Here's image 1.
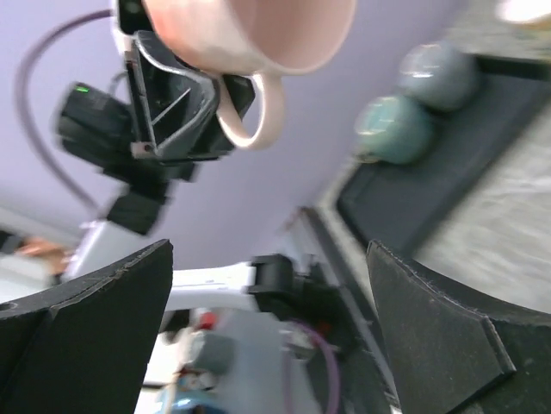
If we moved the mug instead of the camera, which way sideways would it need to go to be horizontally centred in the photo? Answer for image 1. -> left
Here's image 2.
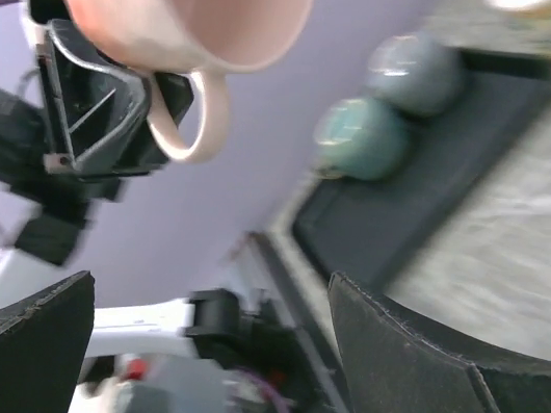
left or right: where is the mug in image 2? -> right
